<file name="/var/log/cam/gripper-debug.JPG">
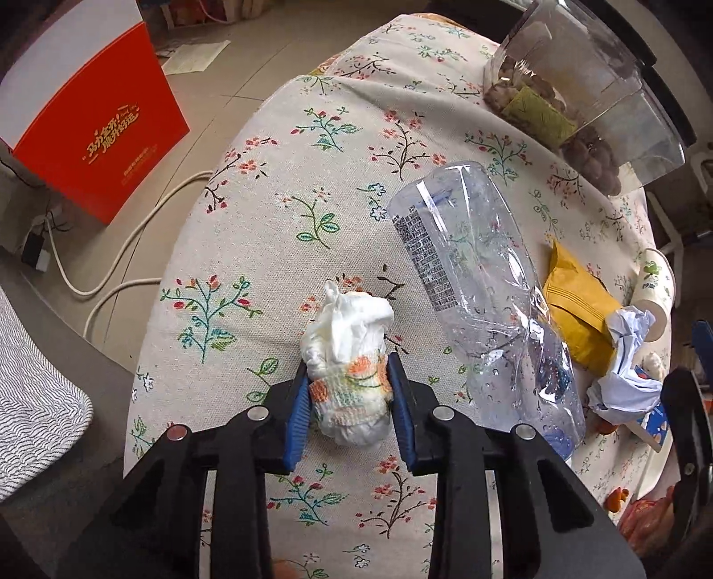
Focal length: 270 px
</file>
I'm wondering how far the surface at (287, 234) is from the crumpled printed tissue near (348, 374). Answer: Taking depth into account, the crumpled printed tissue near (348, 374) and the surface at (287, 234) are 7.7 centimeters apart.
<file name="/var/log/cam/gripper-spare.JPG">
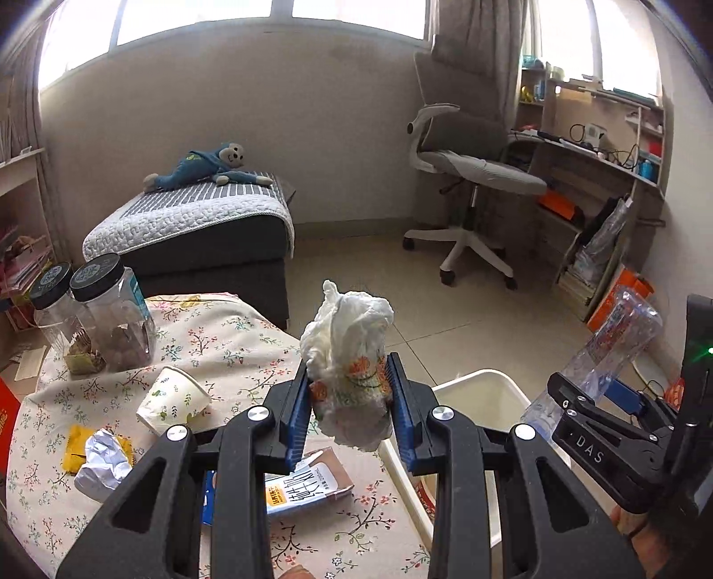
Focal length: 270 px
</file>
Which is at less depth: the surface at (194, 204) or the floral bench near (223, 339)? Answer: Comparing how far the surface at (194, 204) and the floral bench near (223, 339) are from the camera, the nearer is the floral bench near (223, 339).
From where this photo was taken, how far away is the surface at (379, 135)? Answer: Judging by eye, the surface at (379, 135) is 113.1 centimeters from the camera.
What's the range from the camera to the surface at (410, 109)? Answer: The surface at (410, 109) appears at a camera distance of 108.8 centimeters.
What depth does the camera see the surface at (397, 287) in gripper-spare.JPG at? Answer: Looking through the camera, the surface at (397, 287) in gripper-spare.JPG is about 101.6 centimeters away.
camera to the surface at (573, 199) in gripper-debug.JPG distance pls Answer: In camera coordinates, the surface at (573, 199) in gripper-debug.JPG has a depth of 16.8 centimeters.
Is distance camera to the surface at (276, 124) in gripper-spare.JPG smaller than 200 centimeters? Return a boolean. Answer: true
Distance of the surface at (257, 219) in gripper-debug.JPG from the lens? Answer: The picture puts the surface at (257, 219) in gripper-debug.JPG at a depth of 13.1 centimeters.
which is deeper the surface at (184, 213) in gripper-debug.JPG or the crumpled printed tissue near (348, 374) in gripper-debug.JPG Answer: Ranking the surface at (184, 213) in gripper-debug.JPG and the crumpled printed tissue near (348, 374) in gripper-debug.JPG by depth, the farther comes out as the surface at (184, 213) in gripper-debug.JPG.
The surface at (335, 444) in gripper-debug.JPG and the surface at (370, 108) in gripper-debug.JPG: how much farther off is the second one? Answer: Relative to the surface at (335, 444) in gripper-debug.JPG, the surface at (370, 108) in gripper-debug.JPG is further back by 3.5 centimeters.
